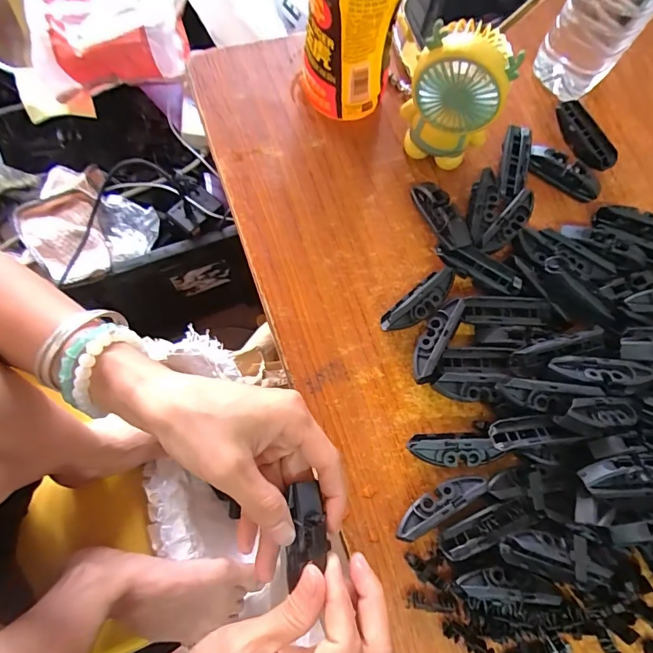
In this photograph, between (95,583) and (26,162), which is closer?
(95,583)

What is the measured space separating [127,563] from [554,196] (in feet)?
1.704

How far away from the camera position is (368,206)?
36.8cm

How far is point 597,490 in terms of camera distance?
0.262 m

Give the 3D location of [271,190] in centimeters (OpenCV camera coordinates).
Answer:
(-4.4, -11.2, 37.1)

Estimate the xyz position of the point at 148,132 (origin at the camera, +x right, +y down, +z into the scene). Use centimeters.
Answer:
(-29.9, -32.6, 77.7)

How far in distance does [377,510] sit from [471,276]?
0.192 meters

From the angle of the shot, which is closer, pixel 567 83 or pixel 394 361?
pixel 394 361

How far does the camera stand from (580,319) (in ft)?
1.063

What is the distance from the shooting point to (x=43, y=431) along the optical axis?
320 millimetres

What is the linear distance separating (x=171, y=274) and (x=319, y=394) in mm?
482

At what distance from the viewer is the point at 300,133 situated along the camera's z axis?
385 mm

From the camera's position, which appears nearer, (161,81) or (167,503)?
(167,503)

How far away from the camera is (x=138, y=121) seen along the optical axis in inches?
30.45

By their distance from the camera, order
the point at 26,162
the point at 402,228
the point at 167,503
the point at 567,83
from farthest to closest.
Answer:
the point at 26,162, the point at 167,503, the point at 567,83, the point at 402,228

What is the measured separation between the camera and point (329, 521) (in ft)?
0.771

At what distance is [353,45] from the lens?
0.325 meters

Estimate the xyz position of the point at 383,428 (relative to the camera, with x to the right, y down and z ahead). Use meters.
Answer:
(0.043, 0.076, 0.313)

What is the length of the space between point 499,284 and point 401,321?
0.290 feet

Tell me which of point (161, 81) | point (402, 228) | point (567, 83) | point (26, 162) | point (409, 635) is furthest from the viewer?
point (26, 162)

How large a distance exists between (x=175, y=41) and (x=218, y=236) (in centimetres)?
27.9

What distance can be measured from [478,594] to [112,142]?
837mm

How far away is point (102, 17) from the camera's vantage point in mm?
657
